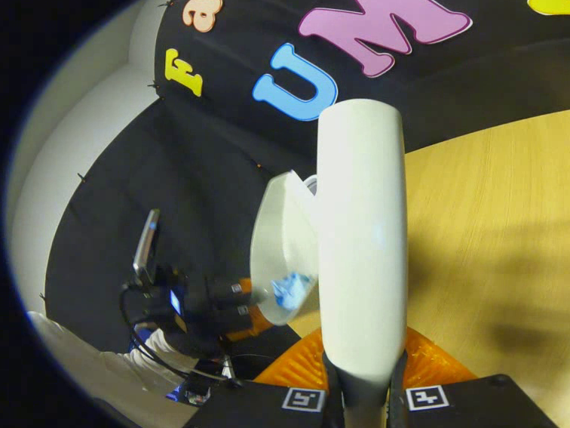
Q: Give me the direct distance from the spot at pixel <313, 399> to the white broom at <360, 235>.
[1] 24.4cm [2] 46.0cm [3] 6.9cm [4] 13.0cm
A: 3
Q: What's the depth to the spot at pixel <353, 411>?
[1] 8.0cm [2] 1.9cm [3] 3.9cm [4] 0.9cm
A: 1
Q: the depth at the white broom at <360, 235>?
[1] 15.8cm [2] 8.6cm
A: 2
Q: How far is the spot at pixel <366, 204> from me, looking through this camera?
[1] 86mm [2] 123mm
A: 1
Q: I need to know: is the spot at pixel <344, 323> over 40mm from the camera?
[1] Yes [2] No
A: 1
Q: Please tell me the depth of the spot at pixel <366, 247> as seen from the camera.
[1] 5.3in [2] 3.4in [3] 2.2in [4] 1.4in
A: 2
